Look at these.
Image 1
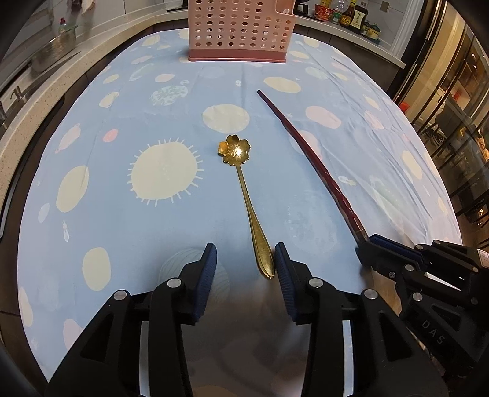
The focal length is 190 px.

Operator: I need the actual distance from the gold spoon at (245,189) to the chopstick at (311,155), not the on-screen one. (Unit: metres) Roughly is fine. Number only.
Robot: 0.08
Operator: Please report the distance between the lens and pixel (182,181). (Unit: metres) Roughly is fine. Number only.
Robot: 0.14
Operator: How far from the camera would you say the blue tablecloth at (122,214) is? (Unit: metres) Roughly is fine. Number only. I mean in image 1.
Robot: 0.13
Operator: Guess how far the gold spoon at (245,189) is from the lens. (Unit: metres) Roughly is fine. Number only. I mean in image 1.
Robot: 0.15
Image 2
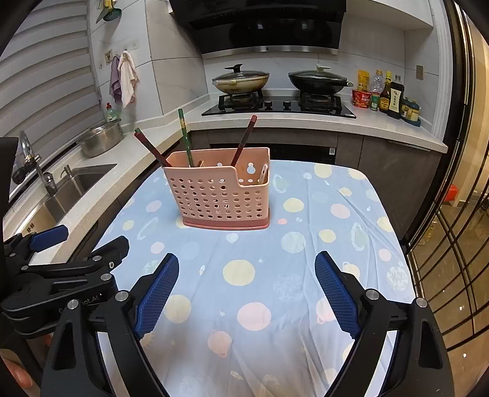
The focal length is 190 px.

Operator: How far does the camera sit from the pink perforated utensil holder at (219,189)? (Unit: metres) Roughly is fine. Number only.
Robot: 0.32
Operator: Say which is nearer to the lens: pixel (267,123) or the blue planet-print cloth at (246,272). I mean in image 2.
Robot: blue planet-print cloth at (246,272)
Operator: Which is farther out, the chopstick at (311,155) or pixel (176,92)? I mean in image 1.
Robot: pixel (176,92)
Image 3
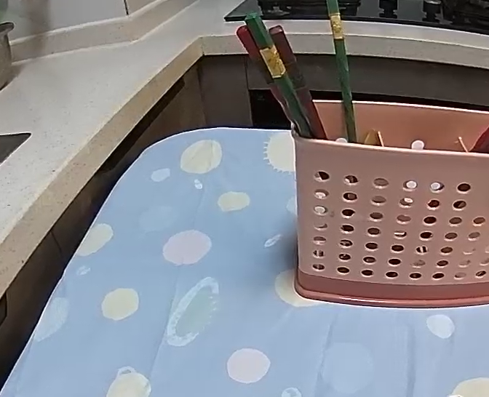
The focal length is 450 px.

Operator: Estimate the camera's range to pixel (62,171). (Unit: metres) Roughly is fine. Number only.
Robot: 0.44
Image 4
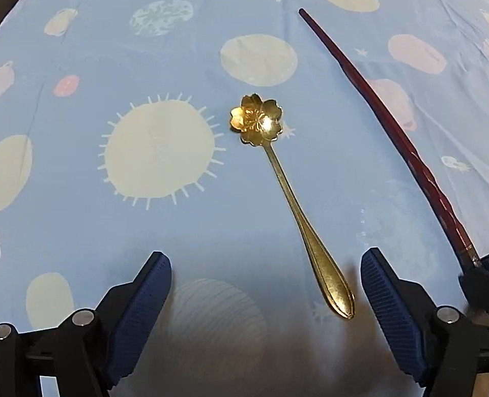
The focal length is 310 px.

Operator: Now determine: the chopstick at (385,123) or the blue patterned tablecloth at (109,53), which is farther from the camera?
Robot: blue patterned tablecloth
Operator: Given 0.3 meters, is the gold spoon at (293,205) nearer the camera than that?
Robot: Yes.
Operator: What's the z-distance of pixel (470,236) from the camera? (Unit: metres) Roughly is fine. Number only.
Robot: 0.14
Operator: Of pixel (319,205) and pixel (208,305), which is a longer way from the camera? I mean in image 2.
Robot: pixel (319,205)
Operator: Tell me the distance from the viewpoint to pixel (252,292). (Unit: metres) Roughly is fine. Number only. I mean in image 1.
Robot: 0.11
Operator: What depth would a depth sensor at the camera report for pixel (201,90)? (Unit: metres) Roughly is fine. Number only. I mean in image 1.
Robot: 0.20
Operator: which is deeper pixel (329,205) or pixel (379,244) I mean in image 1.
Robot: pixel (329,205)
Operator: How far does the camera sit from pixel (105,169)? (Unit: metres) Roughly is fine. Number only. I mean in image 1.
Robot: 0.14
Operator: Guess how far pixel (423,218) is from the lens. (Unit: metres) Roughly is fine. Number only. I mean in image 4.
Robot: 0.14
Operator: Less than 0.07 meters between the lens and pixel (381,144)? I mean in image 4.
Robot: No.
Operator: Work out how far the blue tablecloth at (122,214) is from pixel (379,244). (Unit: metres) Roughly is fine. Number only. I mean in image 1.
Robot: 0.20
